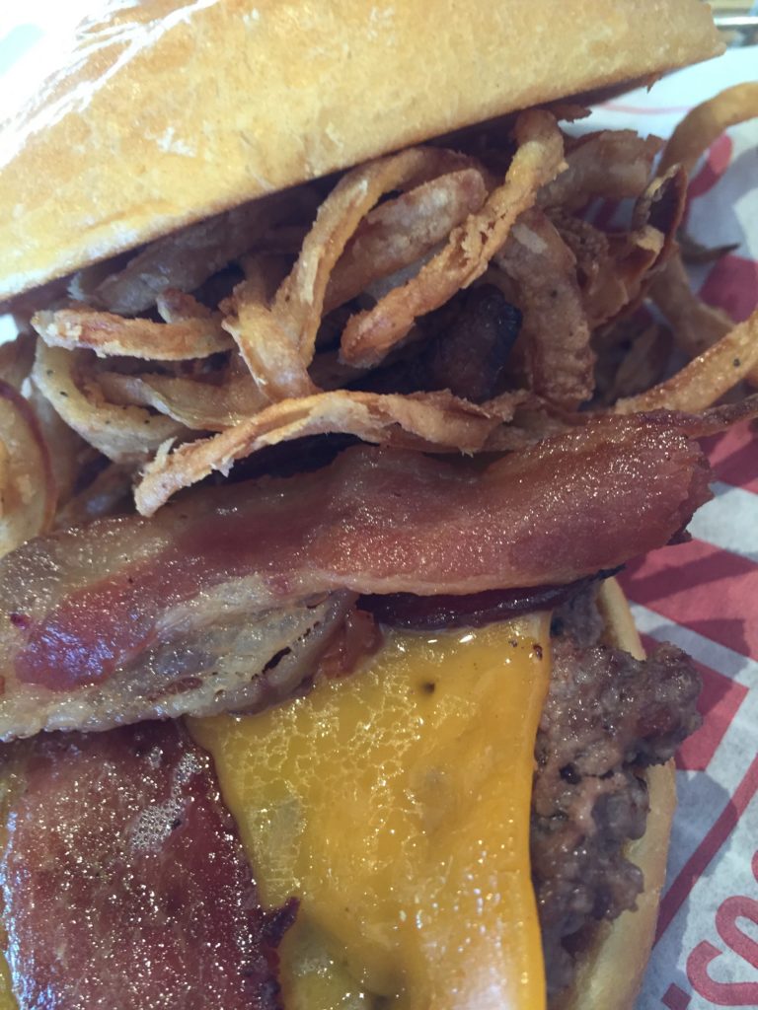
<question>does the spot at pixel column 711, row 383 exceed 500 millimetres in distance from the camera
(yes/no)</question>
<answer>no</answer>
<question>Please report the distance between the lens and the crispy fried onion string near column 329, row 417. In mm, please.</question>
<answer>221 millimetres</answer>
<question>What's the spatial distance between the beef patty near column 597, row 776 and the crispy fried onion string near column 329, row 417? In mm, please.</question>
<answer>69 millimetres</answer>
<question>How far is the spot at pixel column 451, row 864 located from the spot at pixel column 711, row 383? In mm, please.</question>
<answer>96 millimetres</answer>
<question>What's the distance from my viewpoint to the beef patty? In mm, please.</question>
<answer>223 millimetres</answer>
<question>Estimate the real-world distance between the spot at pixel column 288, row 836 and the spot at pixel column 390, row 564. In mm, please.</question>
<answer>46 millimetres</answer>
